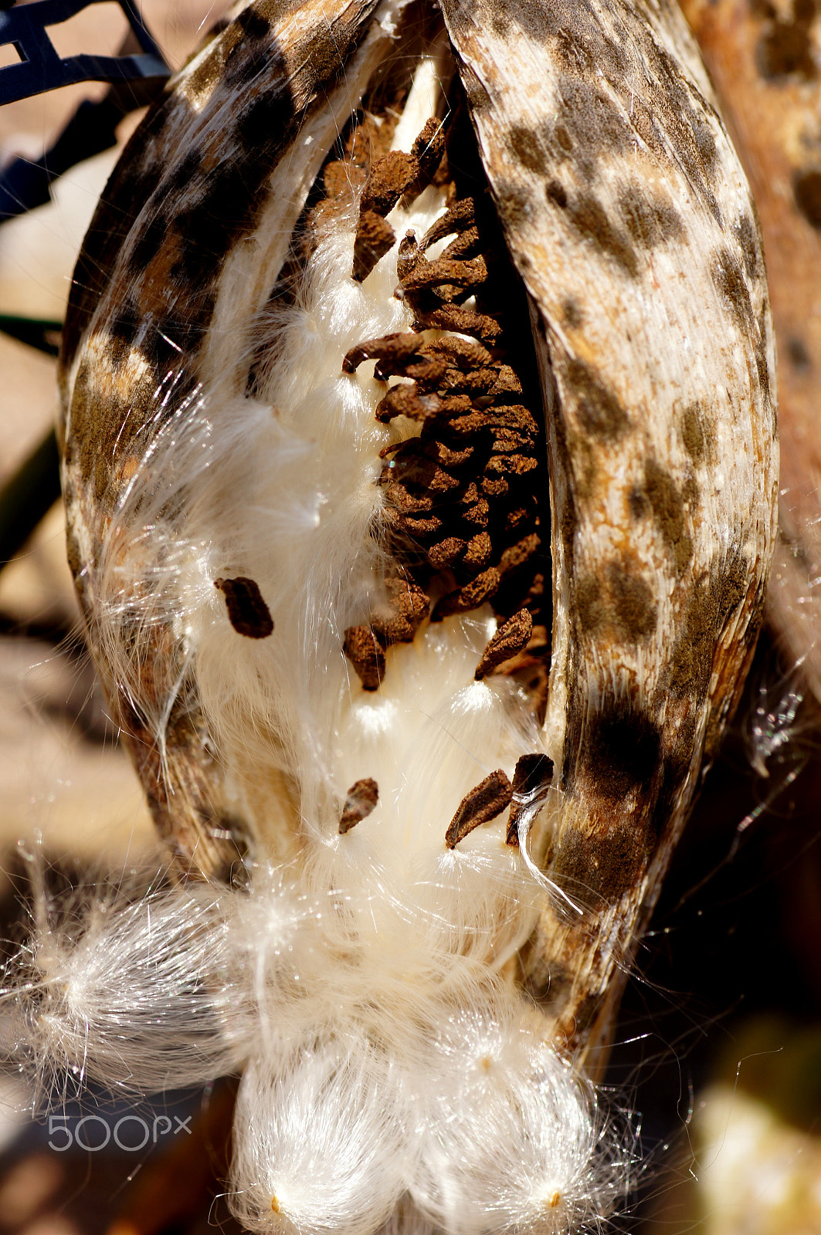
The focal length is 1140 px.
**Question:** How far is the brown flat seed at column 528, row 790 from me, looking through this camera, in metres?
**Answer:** 0.076 metres

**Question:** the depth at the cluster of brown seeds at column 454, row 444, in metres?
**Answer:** 0.075 metres

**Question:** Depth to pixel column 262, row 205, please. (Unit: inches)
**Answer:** 3.0 inches

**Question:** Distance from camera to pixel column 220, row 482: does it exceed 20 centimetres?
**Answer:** nope

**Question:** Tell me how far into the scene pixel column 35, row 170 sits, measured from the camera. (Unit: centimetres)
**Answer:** 9.9 centimetres

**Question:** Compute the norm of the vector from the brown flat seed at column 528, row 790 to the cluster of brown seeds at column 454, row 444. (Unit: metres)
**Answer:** 0.023 metres

